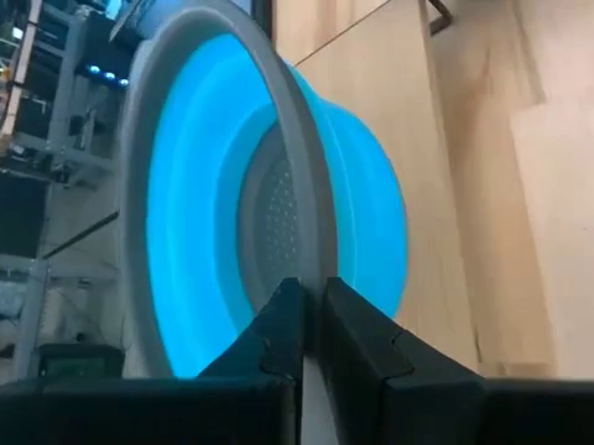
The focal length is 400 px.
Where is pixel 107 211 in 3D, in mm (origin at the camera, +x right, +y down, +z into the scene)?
(-1529, -84, 3153)

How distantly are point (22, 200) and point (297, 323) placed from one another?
4.020 m

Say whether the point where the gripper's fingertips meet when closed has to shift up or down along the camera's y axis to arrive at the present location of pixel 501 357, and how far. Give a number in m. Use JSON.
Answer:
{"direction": "down", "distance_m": 0.057}

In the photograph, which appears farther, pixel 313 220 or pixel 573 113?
pixel 573 113

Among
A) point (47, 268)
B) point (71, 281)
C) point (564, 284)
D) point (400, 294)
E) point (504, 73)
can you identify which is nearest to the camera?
point (400, 294)

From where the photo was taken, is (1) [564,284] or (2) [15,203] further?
(2) [15,203]

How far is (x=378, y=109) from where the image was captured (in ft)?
0.896

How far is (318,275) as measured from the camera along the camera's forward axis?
0.097m

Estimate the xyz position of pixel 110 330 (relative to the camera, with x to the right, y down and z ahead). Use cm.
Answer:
(-124.6, 72.4, 261.0)

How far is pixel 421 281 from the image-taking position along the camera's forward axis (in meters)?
0.225

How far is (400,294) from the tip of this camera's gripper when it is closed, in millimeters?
65

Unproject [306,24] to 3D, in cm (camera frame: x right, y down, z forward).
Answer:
(1.0, -21.1, 42.6)

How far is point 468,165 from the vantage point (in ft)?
0.883

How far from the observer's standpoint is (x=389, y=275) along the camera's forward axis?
0.506 ft

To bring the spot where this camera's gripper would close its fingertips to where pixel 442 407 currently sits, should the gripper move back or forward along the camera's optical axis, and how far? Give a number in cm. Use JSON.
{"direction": "back", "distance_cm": 6.8}

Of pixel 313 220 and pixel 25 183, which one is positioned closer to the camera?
pixel 313 220

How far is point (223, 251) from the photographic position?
197 mm

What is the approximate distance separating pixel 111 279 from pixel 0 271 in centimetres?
66.8

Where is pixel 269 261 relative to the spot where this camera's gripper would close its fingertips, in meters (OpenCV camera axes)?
(-0.018, -0.003, 0.068)

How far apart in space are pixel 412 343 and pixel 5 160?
370.1 centimetres

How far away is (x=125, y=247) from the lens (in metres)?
0.208

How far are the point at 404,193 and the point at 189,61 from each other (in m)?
0.143

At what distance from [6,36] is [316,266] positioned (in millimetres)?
3850

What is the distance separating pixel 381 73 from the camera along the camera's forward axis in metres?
0.277

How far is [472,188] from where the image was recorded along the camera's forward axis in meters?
0.264

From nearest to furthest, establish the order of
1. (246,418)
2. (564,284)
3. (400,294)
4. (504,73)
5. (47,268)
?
(246,418) < (400,294) < (564,284) < (504,73) < (47,268)

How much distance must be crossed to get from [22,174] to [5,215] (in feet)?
1.447
